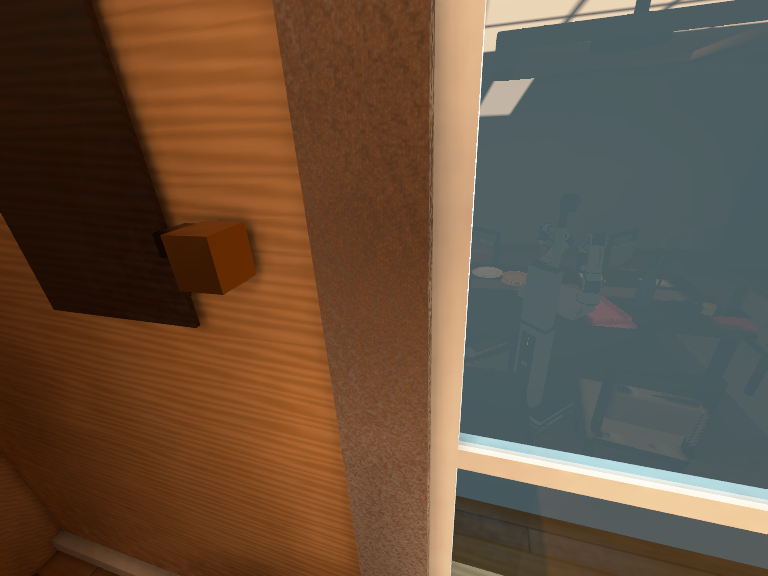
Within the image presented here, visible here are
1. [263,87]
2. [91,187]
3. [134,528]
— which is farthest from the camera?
[134,528]

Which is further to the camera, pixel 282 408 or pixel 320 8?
pixel 282 408

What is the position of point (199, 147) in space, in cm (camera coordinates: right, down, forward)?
(-34.9, -26.6, 62.1)

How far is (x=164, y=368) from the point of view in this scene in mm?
956

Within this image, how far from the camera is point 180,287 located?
0.622m

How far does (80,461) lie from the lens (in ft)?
4.666

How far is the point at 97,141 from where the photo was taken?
64.0cm

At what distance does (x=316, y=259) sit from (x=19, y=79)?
26.94 inches

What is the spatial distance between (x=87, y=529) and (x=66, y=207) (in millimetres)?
2052

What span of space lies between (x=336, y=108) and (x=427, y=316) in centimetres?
33.8

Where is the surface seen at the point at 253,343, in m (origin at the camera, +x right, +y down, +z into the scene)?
(-0.321, 0.137, 0.808)

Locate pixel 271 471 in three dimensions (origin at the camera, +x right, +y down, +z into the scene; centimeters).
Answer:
(-35.4, 57.8, 103.3)

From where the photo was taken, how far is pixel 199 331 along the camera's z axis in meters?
0.844

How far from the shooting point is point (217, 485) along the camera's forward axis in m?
1.171

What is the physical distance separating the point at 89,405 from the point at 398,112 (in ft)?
4.816

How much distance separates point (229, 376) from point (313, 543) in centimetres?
73.4

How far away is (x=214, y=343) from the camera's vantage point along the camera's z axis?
0.848 meters

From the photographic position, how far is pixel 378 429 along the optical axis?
69.7 centimetres

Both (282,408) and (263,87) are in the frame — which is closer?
(263,87)

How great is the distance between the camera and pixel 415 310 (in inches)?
21.60

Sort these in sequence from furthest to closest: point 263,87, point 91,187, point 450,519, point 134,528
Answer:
point 134,528 → point 450,519 → point 91,187 → point 263,87

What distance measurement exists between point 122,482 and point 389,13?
6.208 ft

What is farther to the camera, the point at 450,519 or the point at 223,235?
the point at 450,519
